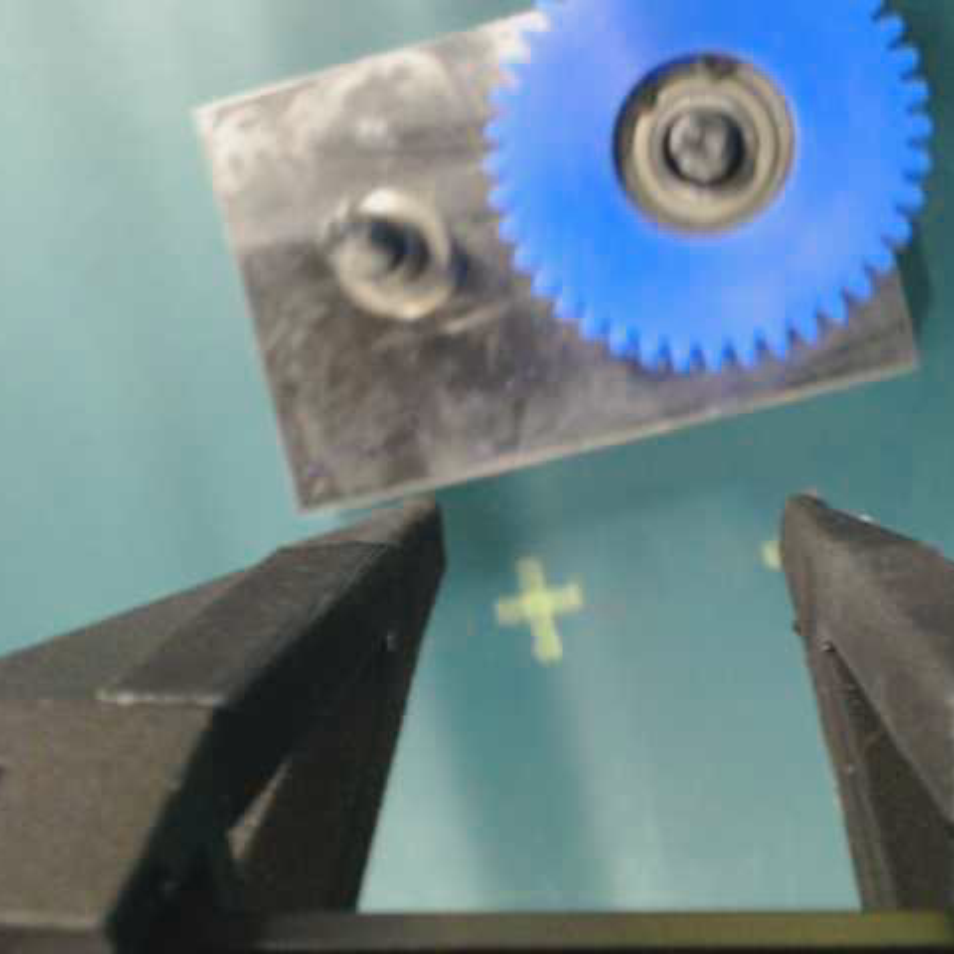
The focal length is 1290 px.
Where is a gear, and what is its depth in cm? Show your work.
Location: (708, 167)
Edges: (495, 185), (921, 185)
Apparent span = 921 - 495 = 426 px
Actual span: about 8.1 cm
Distance from the camera = focal length * actual span / apparent span = 1290 * 8.1 / 426 = 24.5 cm
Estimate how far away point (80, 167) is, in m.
0.34
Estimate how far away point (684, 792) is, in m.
0.33
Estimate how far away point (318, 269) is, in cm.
30.6
